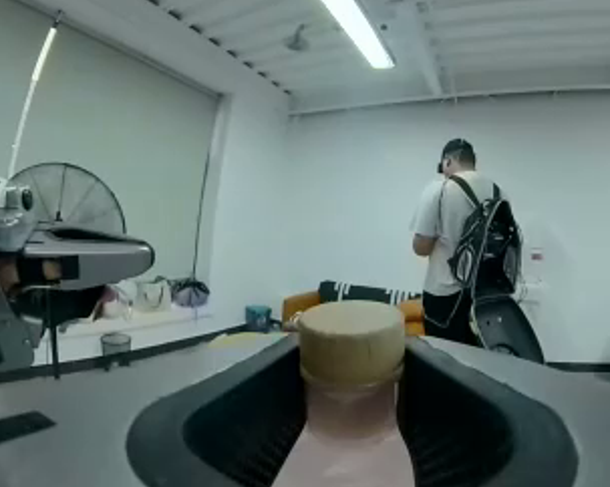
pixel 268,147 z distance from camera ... 12 feet
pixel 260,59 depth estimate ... 9 feet
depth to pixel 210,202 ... 11 feet
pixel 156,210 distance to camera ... 9 feet
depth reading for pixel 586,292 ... 7 feet
